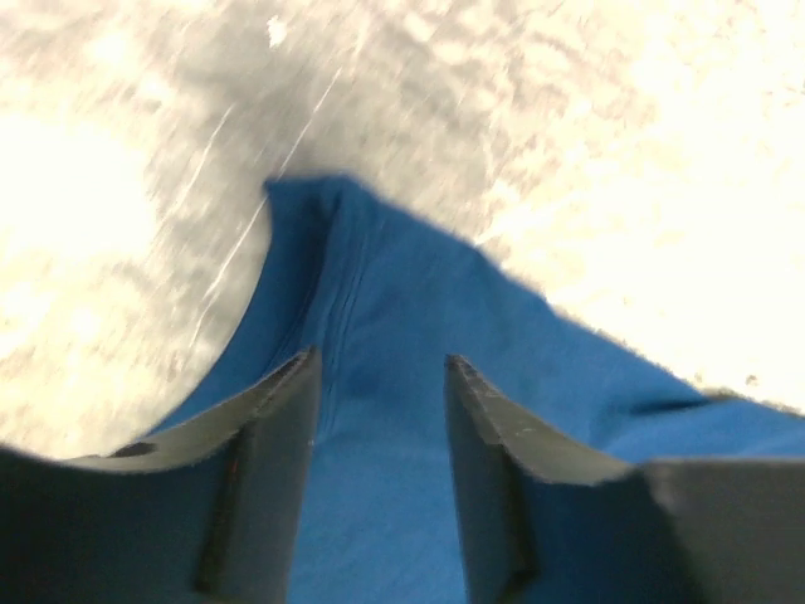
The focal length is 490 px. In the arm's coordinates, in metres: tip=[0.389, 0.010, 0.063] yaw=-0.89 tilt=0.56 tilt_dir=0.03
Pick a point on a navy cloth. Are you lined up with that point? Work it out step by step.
Navy cloth: at (361, 282)
Going straight down, the gripper lands at: (342, 301)
Error right in the image ≈ 0.007 m
Error up in the image ≈ 0.007 m
Image right, in the arm's axes = (cos(yaw), sin(yaw)) = (cos(-0.89), sin(-0.89)) = (0.629, -0.777)
Image up, in the arm's axes = (-sin(yaw), cos(yaw)) = (0.777, 0.629)
Move = error right × image right + error up × image up = 0.007 × (0.629, -0.777) + 0.007 × (0.777, 0.629) = (0.010, -0.001) m
New position = tip + move = (0.389, 0.010) + (0.010, -0.001) = (0.399, 0.009) m
Length of the move = √(0.010² + (-0.001)²) = 0.010 m
Lined up (within 0.02 m)? 0.010 < 0.02, so yes
